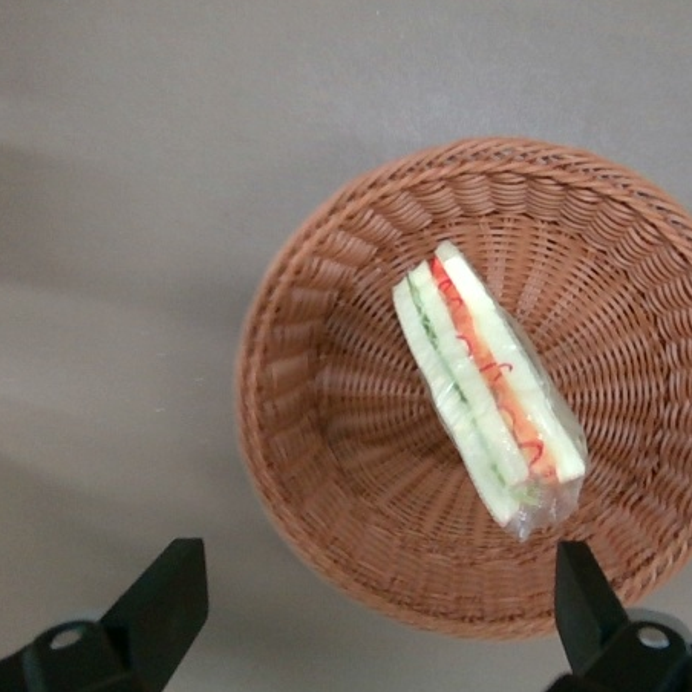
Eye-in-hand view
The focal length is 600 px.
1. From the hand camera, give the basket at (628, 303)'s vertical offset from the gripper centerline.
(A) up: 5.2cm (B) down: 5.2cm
A
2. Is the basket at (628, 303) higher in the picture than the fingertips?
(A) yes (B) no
A
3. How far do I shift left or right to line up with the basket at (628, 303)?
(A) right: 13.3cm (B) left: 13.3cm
A
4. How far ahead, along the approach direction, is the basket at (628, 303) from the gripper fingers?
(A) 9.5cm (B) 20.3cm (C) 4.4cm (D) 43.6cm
B
